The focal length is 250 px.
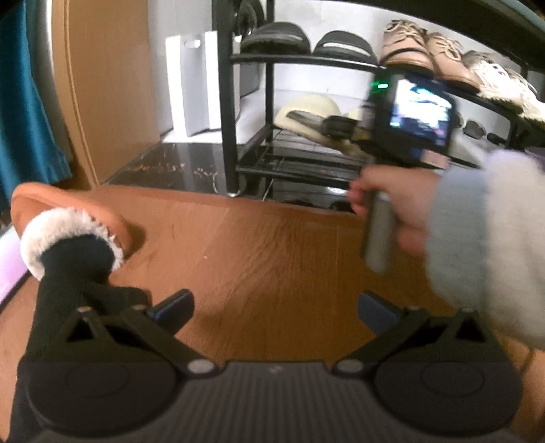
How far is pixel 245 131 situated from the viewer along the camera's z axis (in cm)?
82.0

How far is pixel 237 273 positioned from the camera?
1.102ft

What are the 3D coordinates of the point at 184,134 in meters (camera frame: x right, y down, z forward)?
(-0.304, -0.325, 0.768)

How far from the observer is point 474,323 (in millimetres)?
69

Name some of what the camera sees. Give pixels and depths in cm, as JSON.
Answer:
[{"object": "wooden floor", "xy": [273, 258], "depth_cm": 35.8}, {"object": "shoe rack", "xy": [228, 102], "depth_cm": 37.0}]

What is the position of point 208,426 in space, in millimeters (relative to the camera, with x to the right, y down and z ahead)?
(-13, 38, 37)

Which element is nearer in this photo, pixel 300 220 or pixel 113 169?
pixel 300 220

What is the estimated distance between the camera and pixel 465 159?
767 millimetres

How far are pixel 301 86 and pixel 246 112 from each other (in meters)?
0.730

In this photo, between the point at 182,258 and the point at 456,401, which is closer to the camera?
the point at 456,401

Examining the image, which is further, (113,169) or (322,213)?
(113,169)

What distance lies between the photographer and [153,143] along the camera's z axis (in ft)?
2.319

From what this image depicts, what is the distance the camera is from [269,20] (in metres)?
0.487

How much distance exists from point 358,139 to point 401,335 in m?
0.206

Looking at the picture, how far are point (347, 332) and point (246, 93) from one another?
1.462 m

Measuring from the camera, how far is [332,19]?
1167 millimetres

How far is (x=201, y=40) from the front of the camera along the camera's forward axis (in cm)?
57.8

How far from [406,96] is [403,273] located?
250mm
